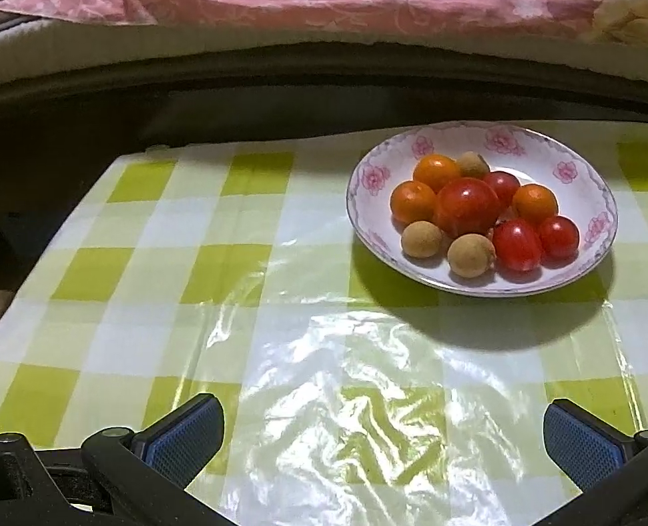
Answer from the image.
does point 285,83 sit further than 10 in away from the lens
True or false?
True.
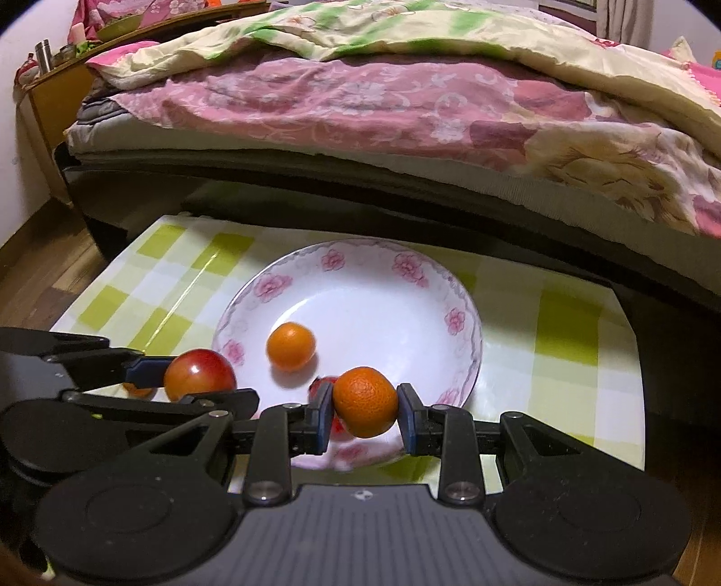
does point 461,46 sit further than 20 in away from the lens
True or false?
False.
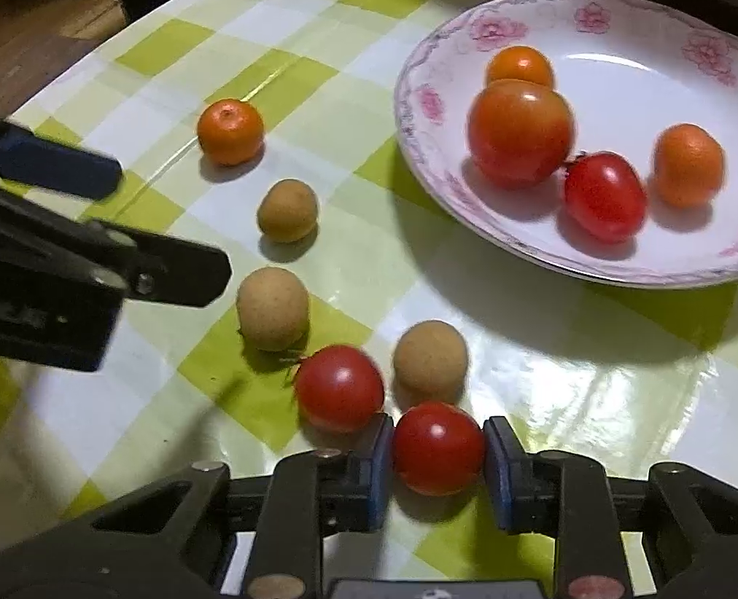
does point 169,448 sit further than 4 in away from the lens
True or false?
True.
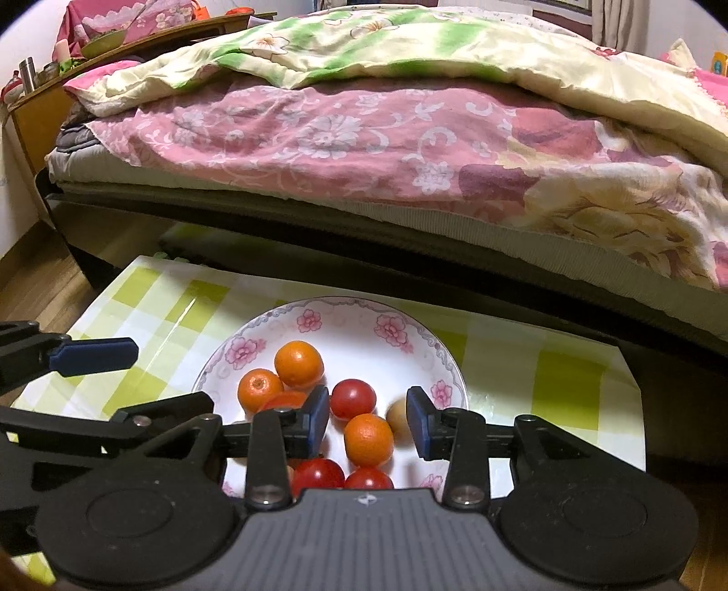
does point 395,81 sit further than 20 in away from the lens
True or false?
False.
